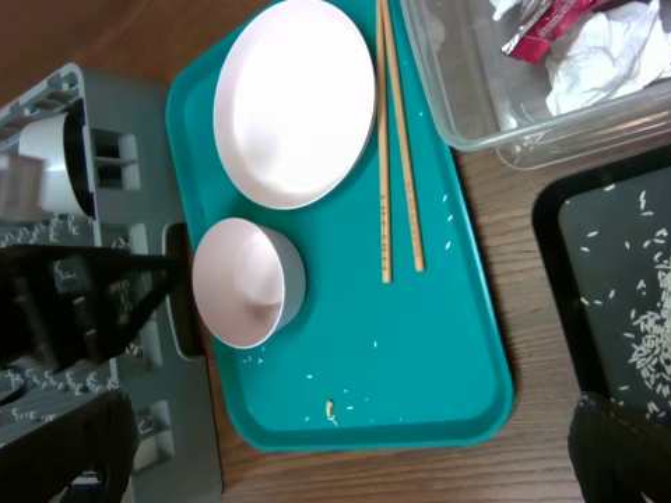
For this image, determine the depth of pixel (x=90, y=85).
Approx. 456 mm.
Pixel (x=77, y=37) is less than 1400 mm from camera, true?
Yes.
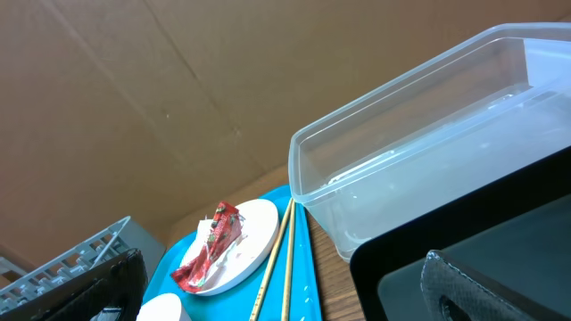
For this image, determine the depth of pixel (x=239, y=268).
Approx. 408 mm.
Pixel (x=59, y=273) is less than 400 mm from camera, true?
No.
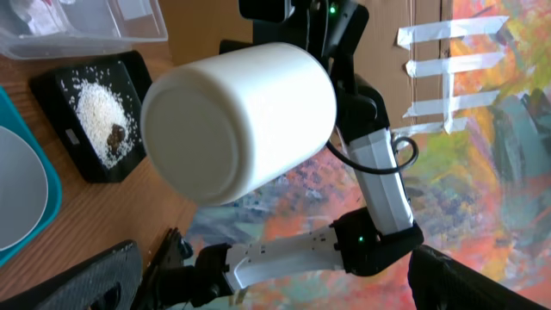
For this image, determine the depth of pixel (x=417, y=58).
Approx. 888 mm.
Pixel (x=101, y=163) is less than 830 mm from camera, true?
Yes.
